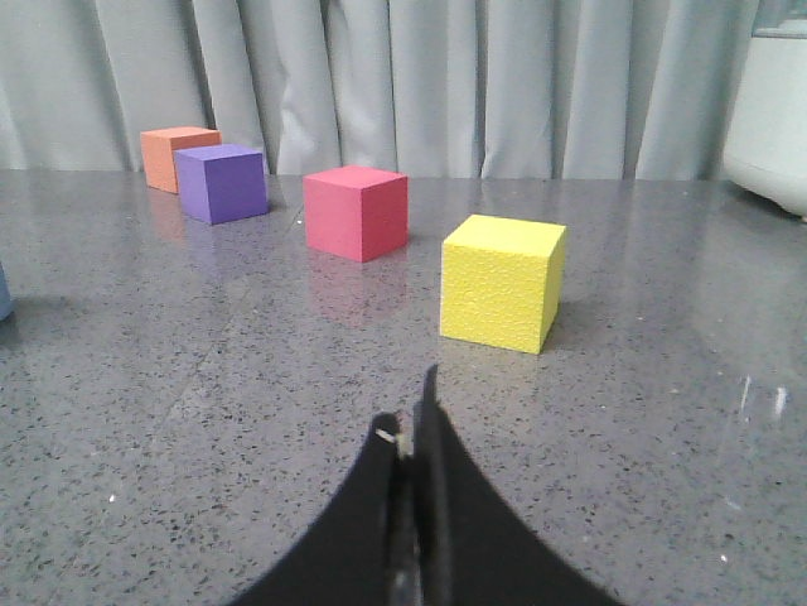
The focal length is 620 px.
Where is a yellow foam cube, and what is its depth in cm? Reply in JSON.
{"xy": [503, 282], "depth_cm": 34.4}
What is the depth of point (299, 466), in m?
0.261
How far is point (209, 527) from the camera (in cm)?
23.0
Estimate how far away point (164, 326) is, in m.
0.381
